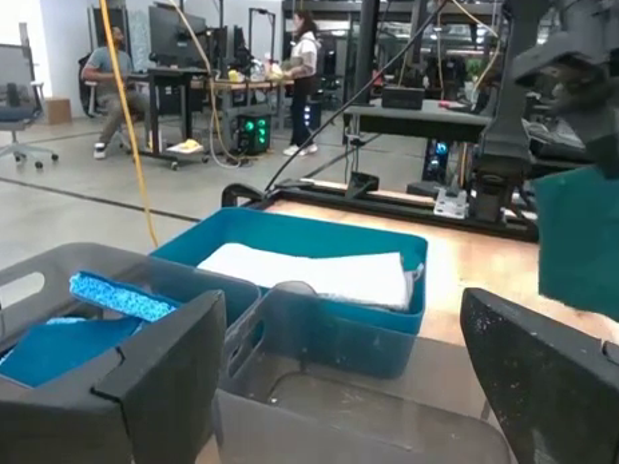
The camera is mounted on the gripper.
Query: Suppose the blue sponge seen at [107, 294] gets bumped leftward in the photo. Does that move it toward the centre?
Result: no
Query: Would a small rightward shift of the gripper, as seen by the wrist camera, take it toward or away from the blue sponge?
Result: away from
